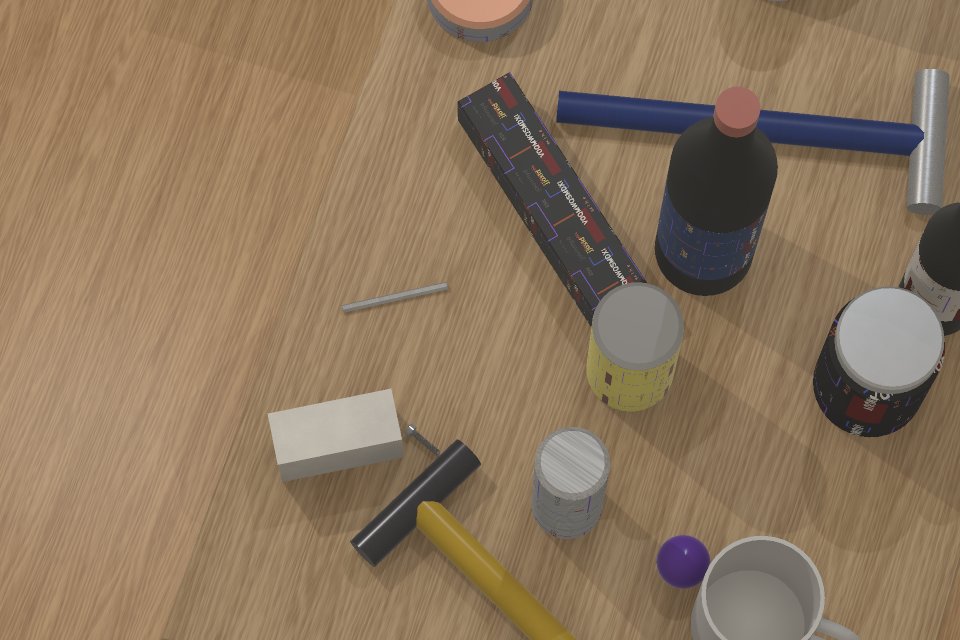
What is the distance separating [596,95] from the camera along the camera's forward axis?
2.26 m

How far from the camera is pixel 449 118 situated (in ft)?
7.47

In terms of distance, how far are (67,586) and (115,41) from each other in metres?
0.59

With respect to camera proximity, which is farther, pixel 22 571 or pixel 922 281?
pixel 22 571

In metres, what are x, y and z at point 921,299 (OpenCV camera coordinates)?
(0.316, -0.015, 2.100)

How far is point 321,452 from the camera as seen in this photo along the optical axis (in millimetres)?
2144

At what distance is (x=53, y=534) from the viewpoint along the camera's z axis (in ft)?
9.74

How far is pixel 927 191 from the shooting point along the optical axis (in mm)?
2232

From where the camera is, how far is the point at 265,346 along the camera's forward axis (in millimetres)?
3026

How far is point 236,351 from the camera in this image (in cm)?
302.4

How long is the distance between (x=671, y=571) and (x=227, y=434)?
949 millimetres

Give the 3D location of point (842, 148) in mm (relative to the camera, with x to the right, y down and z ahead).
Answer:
(279, -132, 2256)

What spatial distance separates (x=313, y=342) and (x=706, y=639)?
1.245 feet

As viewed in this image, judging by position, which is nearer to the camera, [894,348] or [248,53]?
[894,348]

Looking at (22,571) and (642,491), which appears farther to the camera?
(22,571)

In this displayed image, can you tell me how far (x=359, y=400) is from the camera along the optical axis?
84.87 inches

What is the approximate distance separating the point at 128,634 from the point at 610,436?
0.89 metres
